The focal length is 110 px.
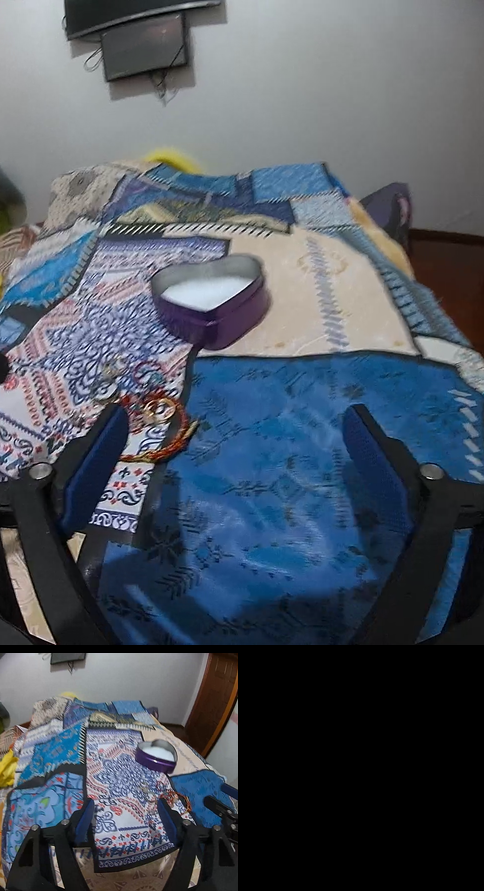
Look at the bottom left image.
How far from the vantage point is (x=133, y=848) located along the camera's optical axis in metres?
0.113

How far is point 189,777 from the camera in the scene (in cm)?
22.0

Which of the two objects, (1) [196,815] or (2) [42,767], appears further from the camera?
(2) [42,767]

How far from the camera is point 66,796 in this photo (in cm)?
14.0

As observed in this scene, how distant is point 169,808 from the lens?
0.092m

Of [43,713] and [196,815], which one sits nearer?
[196,815]

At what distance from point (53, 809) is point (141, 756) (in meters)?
0.196

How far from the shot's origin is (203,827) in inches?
2.41

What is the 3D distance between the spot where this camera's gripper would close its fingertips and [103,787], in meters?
0.064

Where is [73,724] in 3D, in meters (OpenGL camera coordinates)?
(-0.185, 0.192, -0.400)

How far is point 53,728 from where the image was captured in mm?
385

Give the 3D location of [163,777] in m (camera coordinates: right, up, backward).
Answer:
(0.093, -0.012, -0.222)

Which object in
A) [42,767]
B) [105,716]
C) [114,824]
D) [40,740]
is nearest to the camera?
[114,824]

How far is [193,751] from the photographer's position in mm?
326

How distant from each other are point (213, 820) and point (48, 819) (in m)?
0.277

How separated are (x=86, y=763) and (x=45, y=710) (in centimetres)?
47.6

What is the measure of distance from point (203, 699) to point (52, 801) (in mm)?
2268

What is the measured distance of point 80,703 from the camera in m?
0.594

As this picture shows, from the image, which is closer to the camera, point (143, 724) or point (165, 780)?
point (165, 780)

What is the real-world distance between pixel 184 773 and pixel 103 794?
19.3 centimetres

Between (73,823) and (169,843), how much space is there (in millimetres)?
131

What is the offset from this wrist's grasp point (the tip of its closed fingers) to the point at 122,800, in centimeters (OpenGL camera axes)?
(-0.3, -0.9, -3.4)

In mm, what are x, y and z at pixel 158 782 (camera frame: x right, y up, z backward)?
(77, -21, -215)

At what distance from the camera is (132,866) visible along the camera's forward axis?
0.095 meters

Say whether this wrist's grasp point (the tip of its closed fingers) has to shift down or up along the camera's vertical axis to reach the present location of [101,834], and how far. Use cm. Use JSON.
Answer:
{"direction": "down", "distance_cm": 3.9}

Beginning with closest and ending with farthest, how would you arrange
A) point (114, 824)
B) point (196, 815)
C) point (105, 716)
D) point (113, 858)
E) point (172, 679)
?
1. point (113, 858)
2. point (114, 824)
3. point (196, 815)
4. point (105, 716)
5. point (172, 679)

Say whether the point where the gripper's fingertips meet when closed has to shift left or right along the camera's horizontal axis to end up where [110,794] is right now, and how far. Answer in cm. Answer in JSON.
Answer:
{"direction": "left", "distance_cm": 2.1}
